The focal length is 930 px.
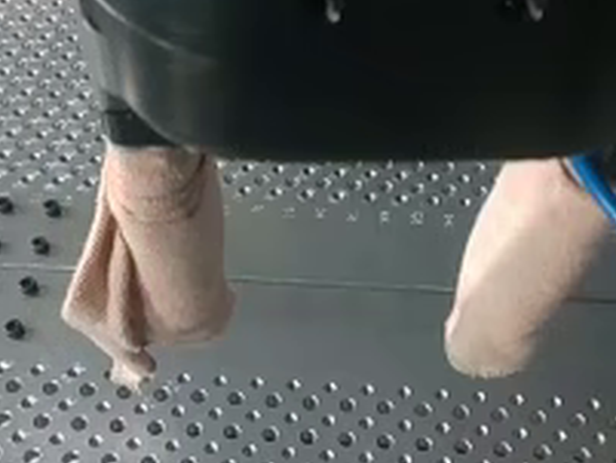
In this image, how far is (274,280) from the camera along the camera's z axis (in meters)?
0.548

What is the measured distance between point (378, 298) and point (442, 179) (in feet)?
0.348

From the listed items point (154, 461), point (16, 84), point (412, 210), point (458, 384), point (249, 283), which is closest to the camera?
point (154, 461)

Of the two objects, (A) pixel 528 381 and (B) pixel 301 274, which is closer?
(A) pixel 528 381

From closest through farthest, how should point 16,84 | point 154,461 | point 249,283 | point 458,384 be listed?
1. point 154,461
2. point 458,384
3. point 249,283
4. point 16,84

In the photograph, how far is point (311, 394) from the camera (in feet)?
1.640

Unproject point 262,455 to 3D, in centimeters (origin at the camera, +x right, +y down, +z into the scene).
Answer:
(-2.4, 11.5, 47.7)

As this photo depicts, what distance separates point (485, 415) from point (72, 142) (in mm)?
321

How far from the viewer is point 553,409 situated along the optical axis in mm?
497

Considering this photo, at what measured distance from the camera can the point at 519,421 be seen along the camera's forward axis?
0.492m

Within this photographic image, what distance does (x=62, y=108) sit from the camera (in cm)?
63.8

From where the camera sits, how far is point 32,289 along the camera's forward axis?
53.9 centimetres

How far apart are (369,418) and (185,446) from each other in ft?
0.319

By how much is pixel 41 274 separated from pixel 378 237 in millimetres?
203

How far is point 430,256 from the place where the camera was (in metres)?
0.562

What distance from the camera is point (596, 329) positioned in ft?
1.739

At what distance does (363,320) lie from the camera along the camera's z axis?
0.531 metres

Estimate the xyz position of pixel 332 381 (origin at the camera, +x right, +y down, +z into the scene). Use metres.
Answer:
(0.013, 0.082, 0.505)

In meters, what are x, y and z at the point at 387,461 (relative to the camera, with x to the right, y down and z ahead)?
(0.041, 0.118, 0.475)

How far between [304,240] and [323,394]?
10.7 centimetres

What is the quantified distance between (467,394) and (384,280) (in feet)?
0.281

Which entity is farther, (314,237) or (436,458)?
(314,237)
